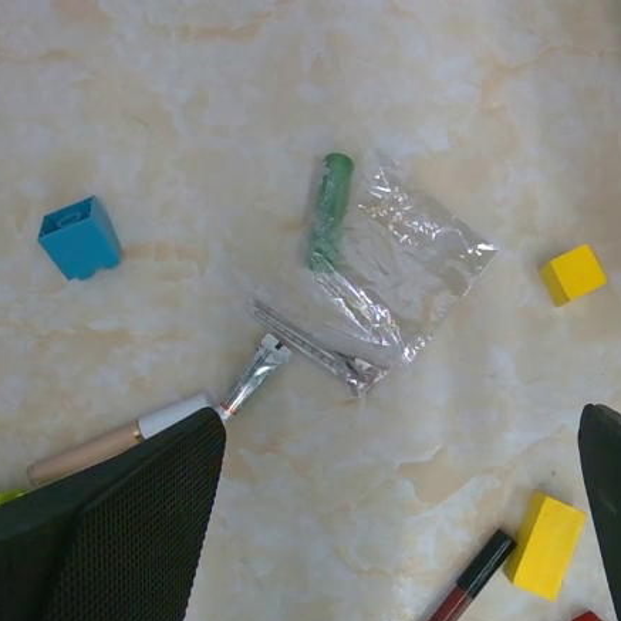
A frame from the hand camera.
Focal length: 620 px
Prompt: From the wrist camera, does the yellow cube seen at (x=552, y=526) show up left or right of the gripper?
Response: right

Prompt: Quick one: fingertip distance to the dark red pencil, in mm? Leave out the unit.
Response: 216

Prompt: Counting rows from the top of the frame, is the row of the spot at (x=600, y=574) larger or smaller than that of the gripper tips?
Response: larger

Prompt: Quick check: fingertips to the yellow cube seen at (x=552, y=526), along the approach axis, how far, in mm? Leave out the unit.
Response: 54

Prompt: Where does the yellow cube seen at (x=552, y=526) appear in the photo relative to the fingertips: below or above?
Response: below

